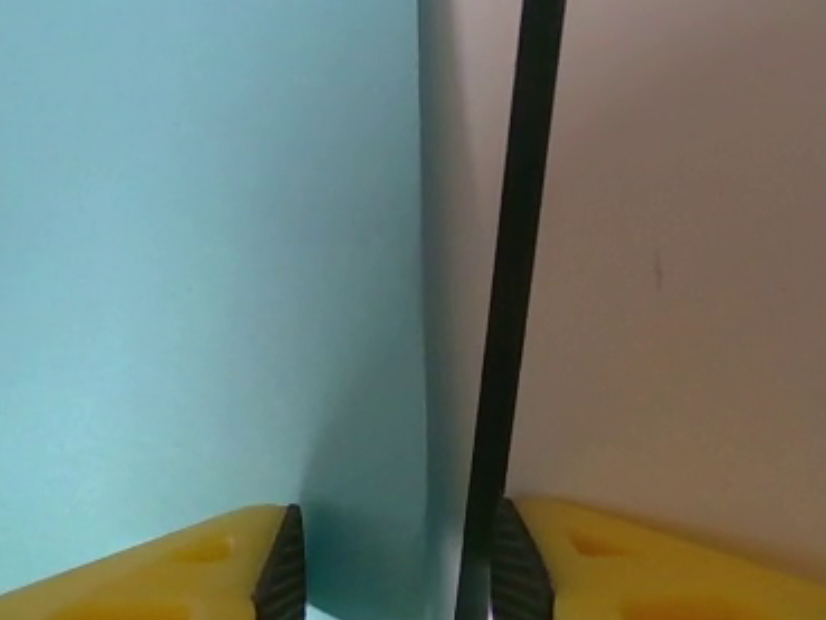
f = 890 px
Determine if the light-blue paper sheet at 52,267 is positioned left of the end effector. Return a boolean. true
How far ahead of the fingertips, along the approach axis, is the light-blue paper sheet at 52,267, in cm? 2.1 cm
